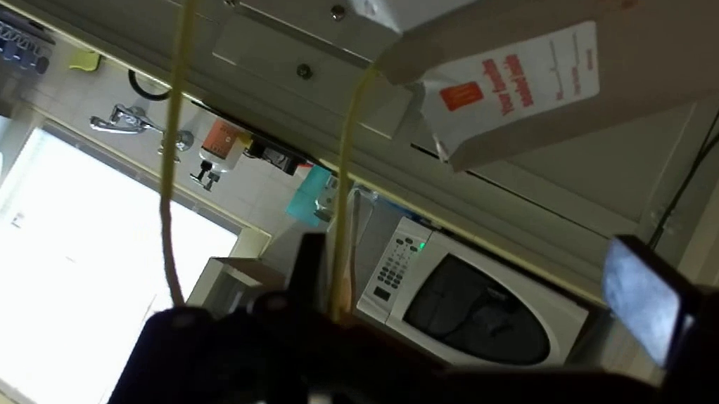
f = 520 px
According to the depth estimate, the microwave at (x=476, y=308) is 45.6 inches from the camera.
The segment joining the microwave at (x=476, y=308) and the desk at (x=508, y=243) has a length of 8.7 inches.
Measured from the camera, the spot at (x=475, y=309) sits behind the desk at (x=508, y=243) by 6.0 inches.
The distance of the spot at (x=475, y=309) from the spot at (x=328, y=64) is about 24.8 inches.
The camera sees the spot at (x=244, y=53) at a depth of 45.7 inches.
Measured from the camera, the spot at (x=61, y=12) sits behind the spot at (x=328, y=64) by 7.3 inches.
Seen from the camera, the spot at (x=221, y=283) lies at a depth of 55.3 inches.
